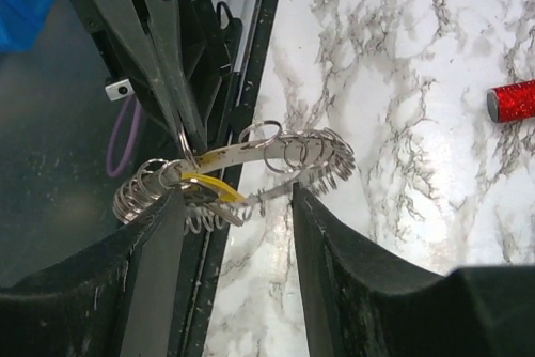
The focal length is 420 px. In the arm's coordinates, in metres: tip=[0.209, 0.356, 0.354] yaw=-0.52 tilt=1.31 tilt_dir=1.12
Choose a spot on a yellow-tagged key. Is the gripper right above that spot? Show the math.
Yellow-tagged key: pixel (216, 185)
Spot straight below the gripper: (333, 287)
Error right in the image ≈ -0.022 m
Error up in the image ≈ 0.018 m
Image right, in the arm's axes = (cos(yaw), sin(yaw)) = (cos(-0.52), sin(-0.52)) = (0.868, -0.497)
Image up, in the arm's axes = (-sin(yaw), cos(yaw)) = (0.497, 0.868)
Move = error right × image right + error up × image up = -0.022 × (0.868, -0.497) + 0.018 × (0.497, 0.868) = (-0.010, 0.027) m
Goal = tip + move = (0.209, 0.356) + (-0.010, 0.027) = (0.199, 0.383) m
Length of the move = √((-0.010)² + 0.027²) = 0.029 m
Lined up (within 0.02 m)? 0.029 ≥ 0.02, so no
